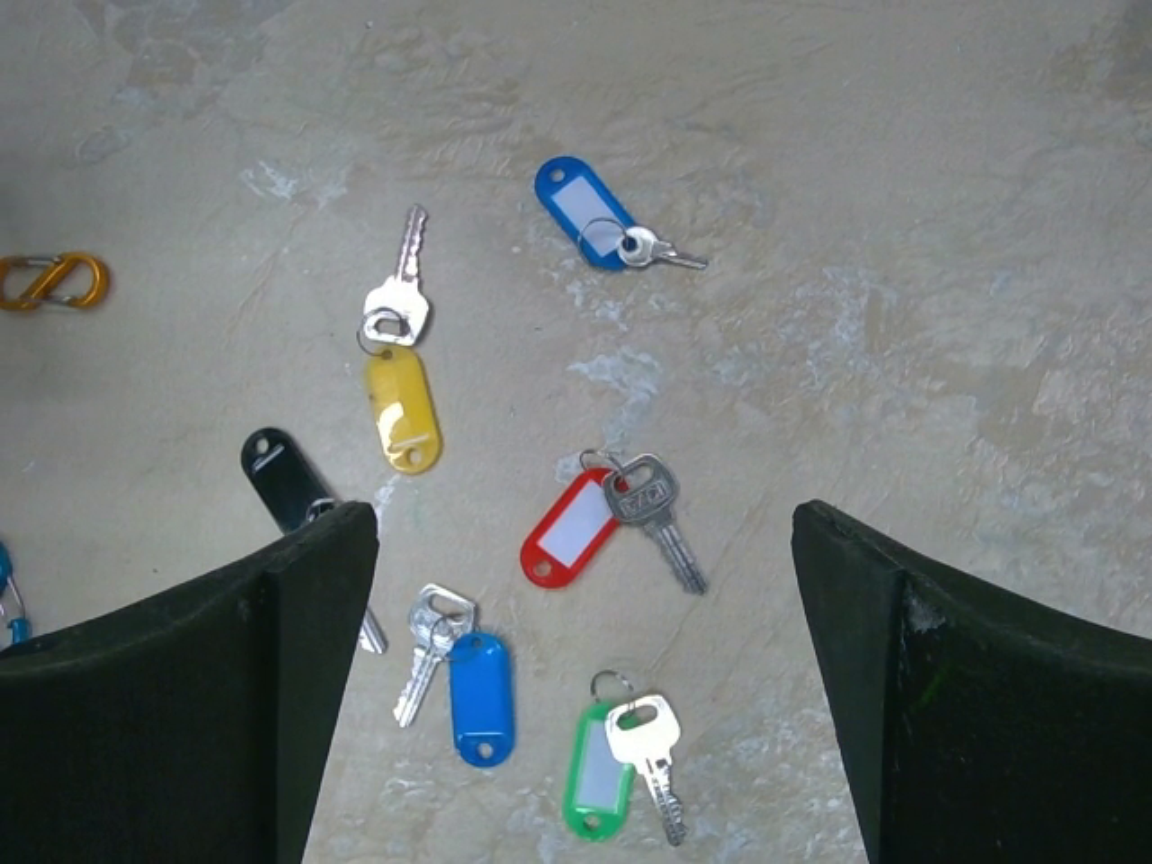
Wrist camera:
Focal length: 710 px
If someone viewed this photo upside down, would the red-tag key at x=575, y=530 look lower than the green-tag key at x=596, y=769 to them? yes
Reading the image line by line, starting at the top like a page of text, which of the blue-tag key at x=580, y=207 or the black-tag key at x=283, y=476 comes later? the black-tag key
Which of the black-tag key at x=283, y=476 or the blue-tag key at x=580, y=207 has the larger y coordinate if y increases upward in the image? the blue-tag key
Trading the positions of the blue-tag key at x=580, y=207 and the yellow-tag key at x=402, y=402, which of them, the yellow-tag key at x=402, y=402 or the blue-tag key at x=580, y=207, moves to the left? the blue-tag key
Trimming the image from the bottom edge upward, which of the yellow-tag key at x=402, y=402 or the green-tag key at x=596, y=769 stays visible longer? the yellow-tag key
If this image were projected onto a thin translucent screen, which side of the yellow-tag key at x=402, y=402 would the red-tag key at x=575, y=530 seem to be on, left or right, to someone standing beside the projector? right
